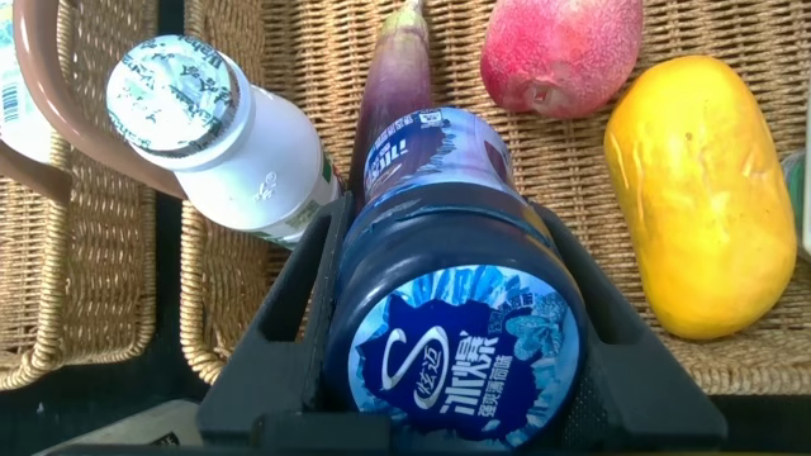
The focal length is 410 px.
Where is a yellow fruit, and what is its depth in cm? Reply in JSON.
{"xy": [703, 190], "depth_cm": 15.9}
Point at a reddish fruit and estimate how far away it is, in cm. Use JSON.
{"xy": [556, 51], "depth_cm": 16.4}
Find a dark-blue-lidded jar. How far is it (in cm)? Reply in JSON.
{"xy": [458, 316], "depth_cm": 6.9}
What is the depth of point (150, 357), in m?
0.258
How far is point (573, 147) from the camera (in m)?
0.221
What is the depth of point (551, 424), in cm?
7.8
